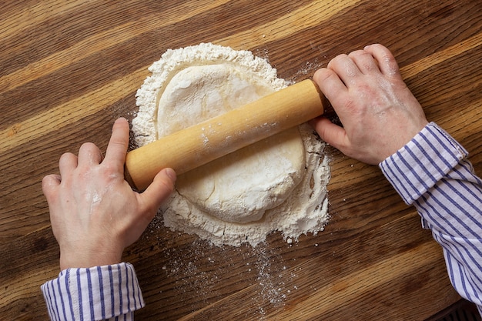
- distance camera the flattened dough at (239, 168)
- about 32.0 in
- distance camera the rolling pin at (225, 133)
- about 30.3 in
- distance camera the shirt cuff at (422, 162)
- about 29.6 in
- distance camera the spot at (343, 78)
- about 31.2 in
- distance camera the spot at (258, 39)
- about 33.0 in
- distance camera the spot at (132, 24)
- about 33.0 in
